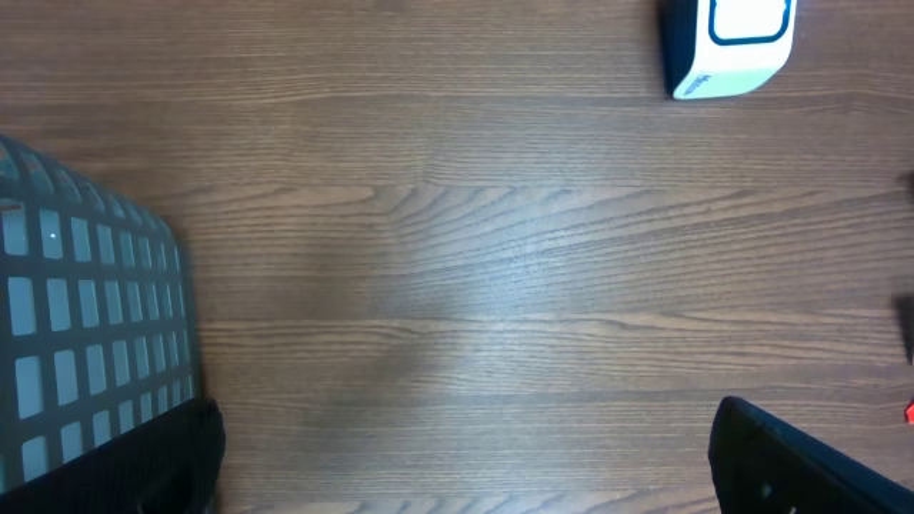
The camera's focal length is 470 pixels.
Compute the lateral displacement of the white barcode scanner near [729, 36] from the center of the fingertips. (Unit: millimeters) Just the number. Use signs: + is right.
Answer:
230
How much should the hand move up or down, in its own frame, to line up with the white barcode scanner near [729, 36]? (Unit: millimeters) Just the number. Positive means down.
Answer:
-70
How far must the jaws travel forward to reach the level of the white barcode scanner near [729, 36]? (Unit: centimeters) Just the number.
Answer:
36.9
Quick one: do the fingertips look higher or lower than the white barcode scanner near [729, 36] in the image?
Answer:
lower
